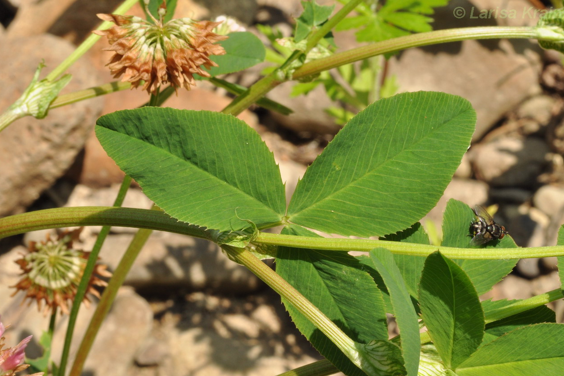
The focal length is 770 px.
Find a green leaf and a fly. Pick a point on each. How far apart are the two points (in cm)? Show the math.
Green leaf: pixel (197, 166), depth ≈ 10.9 cm
Fly: pixel (485, 228), depth ≈ 12.8 cm
Difference across the image ≈ 4.7 cm
Depth difference = 12.8 - 10.9 = 1.9 cm
Distance = √(difference across the image² + depth difference²) = √(4.7² + 1.9²) = 5.1 cm
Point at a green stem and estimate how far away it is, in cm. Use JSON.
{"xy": [426, 41], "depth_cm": 12.5}
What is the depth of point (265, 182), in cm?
11.1
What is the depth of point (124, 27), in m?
0.123
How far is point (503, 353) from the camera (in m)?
0.104
